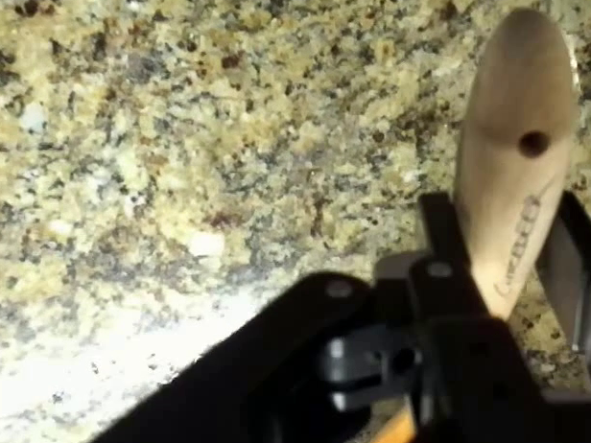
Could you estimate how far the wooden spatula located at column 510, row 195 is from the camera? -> 5.6 inches.
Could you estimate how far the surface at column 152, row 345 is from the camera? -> 14.1 inches.
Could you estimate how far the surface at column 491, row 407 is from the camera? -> 3.4 inches.
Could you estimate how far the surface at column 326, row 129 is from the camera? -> 12.7 inches.
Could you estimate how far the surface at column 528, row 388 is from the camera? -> 3.5 inches.
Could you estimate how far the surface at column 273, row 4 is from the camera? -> 12.0 inches.
